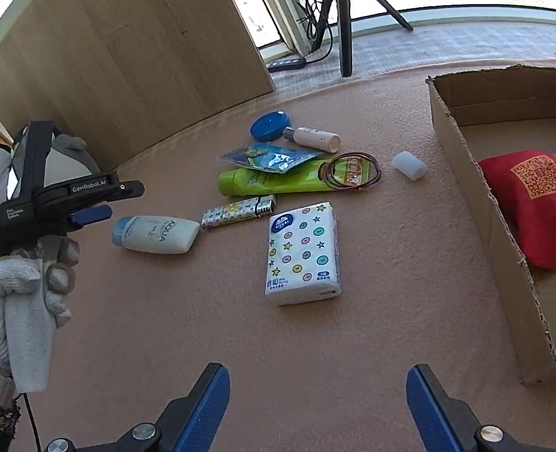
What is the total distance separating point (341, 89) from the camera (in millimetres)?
402

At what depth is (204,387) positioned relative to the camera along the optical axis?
0.295ft

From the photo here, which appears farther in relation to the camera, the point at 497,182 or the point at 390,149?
the point at 390,149

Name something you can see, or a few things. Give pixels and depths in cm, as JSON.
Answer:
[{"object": "small white cylinder", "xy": [409, 165], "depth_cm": 26.7}, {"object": "small beige bottle", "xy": [313, 137], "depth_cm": 33.1}, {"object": "silvery-blue foil packet", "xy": [263, 157], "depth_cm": 33.8}, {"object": "open brown cardboard box", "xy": [481, 185], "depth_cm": 17.3}, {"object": "round blue tape measure", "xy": [270, 126], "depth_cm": 38.7}, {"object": "patterned lighter", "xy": [237, 210], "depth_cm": 32.3}]

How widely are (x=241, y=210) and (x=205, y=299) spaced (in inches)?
3.70

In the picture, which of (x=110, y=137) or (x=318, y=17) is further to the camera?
(x=110, y=137)

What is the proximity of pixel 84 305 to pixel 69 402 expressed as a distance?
0.449 feet

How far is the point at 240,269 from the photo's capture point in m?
0.29

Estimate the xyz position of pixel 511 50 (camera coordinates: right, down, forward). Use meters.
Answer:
(0.339, -0.298, 0.342)

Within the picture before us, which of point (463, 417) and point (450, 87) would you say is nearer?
point (463, 417)

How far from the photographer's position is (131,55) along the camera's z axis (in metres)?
0.43

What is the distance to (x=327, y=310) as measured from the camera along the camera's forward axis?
9.14 inches

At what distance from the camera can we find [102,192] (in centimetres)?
26.6

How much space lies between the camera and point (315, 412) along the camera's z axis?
19.0 centimetres

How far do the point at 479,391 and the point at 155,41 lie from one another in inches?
22.78

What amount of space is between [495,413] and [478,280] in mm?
97

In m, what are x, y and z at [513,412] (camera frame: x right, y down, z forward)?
(0.147, 0.111, 0.133)

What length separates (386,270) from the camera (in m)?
0.23
